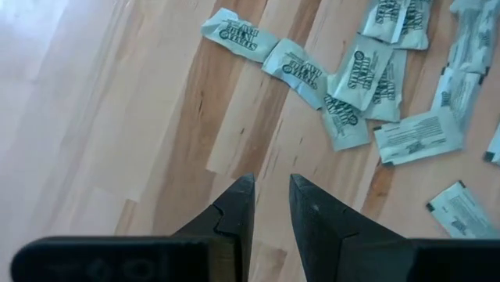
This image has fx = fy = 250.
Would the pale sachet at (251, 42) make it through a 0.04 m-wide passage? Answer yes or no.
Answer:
yes
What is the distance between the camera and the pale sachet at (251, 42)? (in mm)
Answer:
217 mm, roughly.
